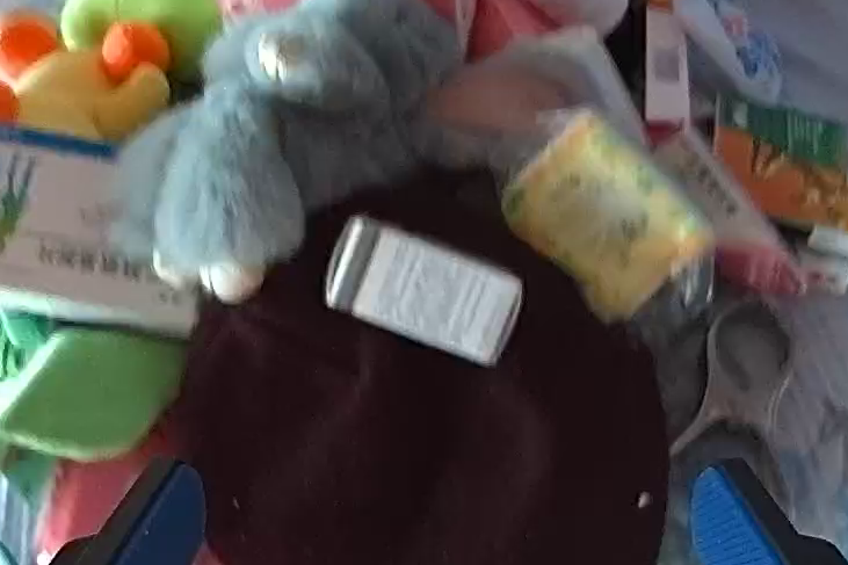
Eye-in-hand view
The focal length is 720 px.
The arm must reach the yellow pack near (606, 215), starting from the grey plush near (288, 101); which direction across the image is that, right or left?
Right.

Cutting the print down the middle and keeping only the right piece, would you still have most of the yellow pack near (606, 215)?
Yes.

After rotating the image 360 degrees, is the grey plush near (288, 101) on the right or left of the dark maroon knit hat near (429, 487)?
Left.

